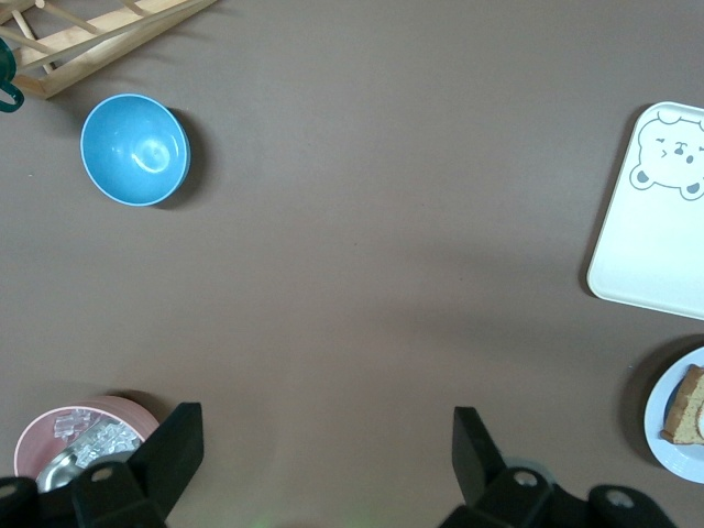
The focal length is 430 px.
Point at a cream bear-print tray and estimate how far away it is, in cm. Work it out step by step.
Position in the image: (649, 253)
Endpoints: (645, 111), (645, 307)
Size in pixels = 307 - 111 = 196 px
Real size ≈ 26.5 cm
Depth = focal length · real size / size in pixels = 430 · 26.5 / 196 = 58.1 cm
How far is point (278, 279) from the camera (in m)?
0.605
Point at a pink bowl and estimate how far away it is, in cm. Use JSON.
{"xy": [37, 446], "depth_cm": 59.5}
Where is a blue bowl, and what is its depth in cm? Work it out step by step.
Position in the image: (135, 151)
Endpoints: (97, 186), (171, 112)
Size in pixels = √((171 - 97)² + (186 - 112)²) = 105 px
Real size ≈ 13.6 cm
Depth = focal length · real size / size in pixels = 430 · 13.6 / 105 = 55.7 cm
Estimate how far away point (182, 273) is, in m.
0.607
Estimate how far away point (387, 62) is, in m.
0.549
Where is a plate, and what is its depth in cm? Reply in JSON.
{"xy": [683, 461], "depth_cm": 60.6}
